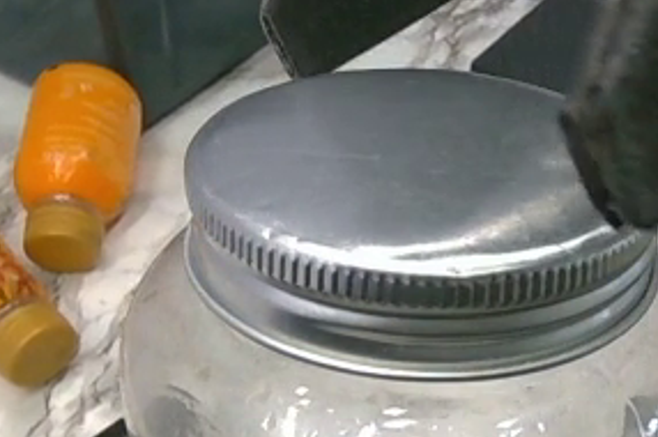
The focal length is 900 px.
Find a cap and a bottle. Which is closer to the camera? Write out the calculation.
Cap: at (35, 341), depth: about 43.1 cm
Bottle: at (81, 134), depth: about 50.0 cm
Comparison: 43.1 < 50.0
Closer: cap
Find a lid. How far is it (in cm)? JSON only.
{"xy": [396, 221], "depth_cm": 8.4}
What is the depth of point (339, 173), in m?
0.09
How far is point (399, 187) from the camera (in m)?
0.09
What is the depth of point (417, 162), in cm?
9.4
